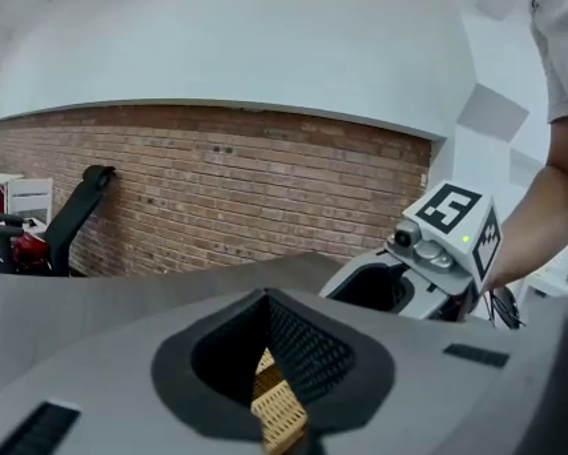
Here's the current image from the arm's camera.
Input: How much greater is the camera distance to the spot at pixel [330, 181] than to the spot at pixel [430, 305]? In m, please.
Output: 0.821
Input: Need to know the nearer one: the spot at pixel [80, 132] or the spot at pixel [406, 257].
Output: spot at pixel [406, 257]
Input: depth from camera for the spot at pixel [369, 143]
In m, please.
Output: 0.919
